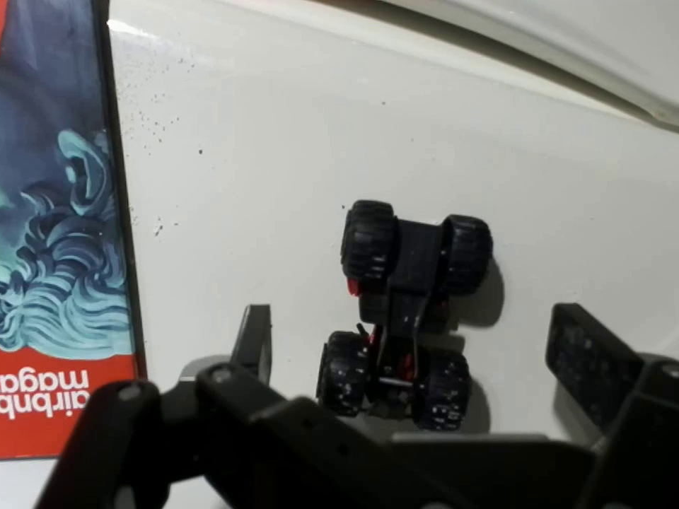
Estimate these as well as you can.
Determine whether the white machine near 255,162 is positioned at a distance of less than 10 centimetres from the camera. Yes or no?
No.

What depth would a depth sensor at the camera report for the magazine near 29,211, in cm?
21.1 centimetres.

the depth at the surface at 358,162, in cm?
22.4 centimetres.

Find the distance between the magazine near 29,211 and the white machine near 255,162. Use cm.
9.7 centimetres.

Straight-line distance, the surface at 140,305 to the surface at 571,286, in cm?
19.2 centimetres.

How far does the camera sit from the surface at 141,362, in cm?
23.0 centimetres.

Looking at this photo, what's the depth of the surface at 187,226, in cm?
22.4 centimetres.

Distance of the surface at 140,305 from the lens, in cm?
22.9 centimetres.

